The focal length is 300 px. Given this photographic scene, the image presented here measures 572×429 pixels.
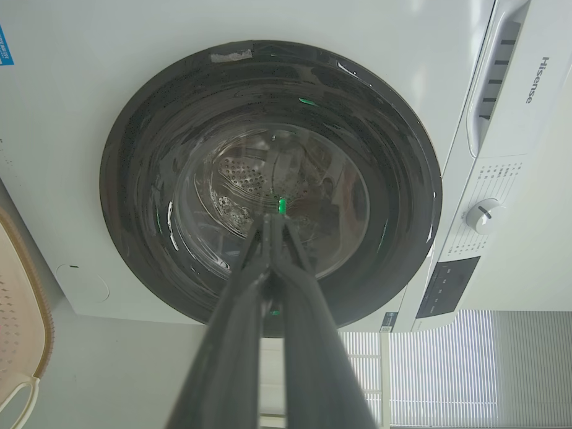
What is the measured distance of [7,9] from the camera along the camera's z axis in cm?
35.0

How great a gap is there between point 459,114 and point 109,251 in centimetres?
61.5

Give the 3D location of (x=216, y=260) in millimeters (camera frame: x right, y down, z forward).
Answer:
(-126, 83, 550)

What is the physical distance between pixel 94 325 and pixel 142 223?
487 millimetres

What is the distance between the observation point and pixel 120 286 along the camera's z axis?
23.60 inches

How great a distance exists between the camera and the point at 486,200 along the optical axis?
48.5 cm

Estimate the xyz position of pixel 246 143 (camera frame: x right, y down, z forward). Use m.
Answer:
(-0.060, -0.107, 0.448)

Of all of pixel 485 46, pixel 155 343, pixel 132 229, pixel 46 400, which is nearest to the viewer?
pixel 485 46

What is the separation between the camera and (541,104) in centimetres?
40.6

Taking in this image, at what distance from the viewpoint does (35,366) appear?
445 mm

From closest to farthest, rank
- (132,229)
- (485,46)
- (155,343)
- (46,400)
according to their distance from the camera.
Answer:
(485,46) → (132,229) → (46,400) → (155,343)

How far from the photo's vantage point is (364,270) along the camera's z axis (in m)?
0.502

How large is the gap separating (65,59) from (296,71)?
310 millimetres

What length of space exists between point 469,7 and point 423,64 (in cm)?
7.6

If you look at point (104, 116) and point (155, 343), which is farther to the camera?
point (155, 343)

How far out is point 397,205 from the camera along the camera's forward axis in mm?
440

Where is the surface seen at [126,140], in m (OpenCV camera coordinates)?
(-0.214, -0.099, 0.395)

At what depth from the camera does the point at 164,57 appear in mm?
370

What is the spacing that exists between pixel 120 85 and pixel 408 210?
0.436 m

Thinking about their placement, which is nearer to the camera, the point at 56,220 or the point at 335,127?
the point at 335,127

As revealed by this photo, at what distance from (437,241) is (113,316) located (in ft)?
2.217

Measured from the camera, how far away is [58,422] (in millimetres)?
652

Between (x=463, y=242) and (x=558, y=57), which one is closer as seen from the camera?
(x=558, y=57)
